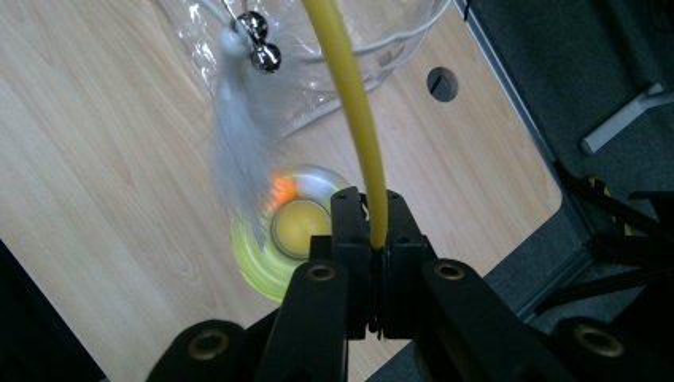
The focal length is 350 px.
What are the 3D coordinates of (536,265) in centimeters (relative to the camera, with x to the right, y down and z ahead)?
(77.3, 28.7, 132.7)

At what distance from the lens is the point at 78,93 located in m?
0.354

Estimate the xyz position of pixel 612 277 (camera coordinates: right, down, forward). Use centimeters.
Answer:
(92.2, 29.0, 114.3)

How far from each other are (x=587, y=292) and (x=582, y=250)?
0.233 meters

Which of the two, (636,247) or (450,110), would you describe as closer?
(450,110)

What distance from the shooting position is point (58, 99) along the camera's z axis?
0.348m

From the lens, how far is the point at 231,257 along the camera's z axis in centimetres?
38.5

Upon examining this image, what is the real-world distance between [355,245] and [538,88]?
1.570m

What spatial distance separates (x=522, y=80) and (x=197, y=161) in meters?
1.370

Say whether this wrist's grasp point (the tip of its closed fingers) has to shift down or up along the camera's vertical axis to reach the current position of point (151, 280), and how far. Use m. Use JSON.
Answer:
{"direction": "down", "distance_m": 0.089}

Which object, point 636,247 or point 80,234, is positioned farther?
point 636,247

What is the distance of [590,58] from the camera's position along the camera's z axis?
56.84 inches

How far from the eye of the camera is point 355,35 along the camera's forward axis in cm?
44.0

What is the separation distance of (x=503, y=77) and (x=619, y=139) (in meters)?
0.618

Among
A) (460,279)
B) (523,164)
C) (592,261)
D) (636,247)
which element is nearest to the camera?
(460,279)

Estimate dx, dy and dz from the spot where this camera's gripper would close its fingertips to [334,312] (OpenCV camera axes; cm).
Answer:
(-0.9, 1.5, -5.1)

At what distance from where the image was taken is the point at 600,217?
137.3cm

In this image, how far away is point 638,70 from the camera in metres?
1.511

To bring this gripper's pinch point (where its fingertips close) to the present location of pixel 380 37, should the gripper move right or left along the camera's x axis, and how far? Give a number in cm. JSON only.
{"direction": "right", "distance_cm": 4.9}

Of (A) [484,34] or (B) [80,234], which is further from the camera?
(A) [484,34]

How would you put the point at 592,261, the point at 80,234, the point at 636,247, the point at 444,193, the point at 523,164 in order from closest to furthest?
the point at 80,234
the point at 444,193
the point at 523,164
the point at 636,247
the point at 592,261

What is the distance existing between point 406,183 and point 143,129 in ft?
1.027

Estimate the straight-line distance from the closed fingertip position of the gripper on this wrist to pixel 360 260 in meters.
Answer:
0.033

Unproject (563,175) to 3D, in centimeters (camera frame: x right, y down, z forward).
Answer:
(89.9, -5.8, 135.9)

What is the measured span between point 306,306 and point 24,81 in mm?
433

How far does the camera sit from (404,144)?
1.488ft

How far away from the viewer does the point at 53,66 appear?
0.349 m
